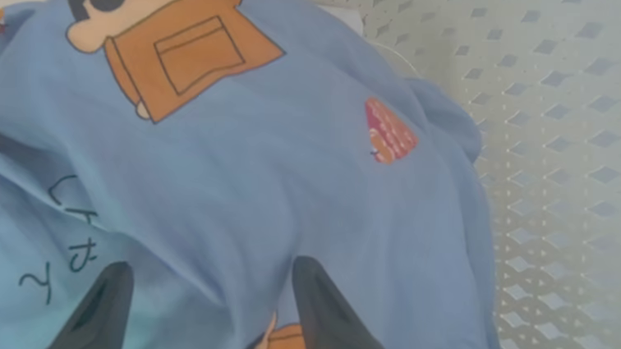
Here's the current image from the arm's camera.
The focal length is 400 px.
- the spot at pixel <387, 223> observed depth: 12 centimeters
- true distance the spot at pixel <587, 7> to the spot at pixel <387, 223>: 8 centimeters
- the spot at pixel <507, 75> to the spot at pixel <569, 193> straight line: 5 centimeters
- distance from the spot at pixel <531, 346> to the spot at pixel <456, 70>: 11 centimeters
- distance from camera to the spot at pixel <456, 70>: 17 centimeters
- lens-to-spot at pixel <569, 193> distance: 16 centimeters
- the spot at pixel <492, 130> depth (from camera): 17 centimeters
